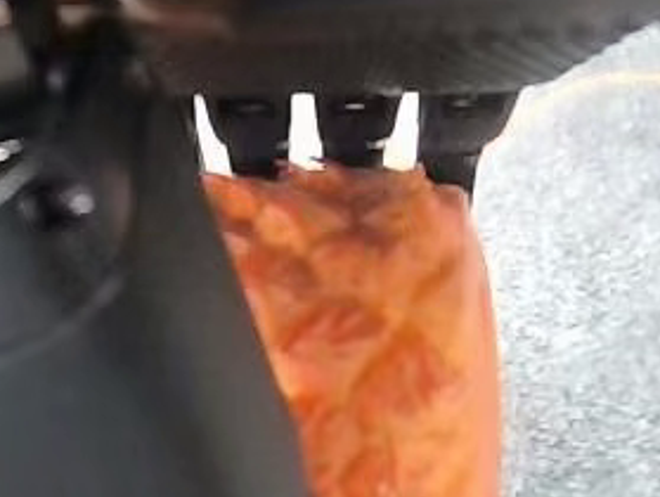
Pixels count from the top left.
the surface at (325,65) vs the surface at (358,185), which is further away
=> It would be the surface at (358,185).
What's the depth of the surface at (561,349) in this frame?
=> 19.8 centimetres.
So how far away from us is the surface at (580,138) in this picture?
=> It's about 24.0 centimetres away.
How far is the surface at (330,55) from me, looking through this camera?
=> Roughly 6.8 centimetres.
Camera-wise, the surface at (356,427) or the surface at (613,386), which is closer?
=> That's the surface at (356,427).
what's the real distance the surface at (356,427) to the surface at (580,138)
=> Best guess: 16.2 centimetres.
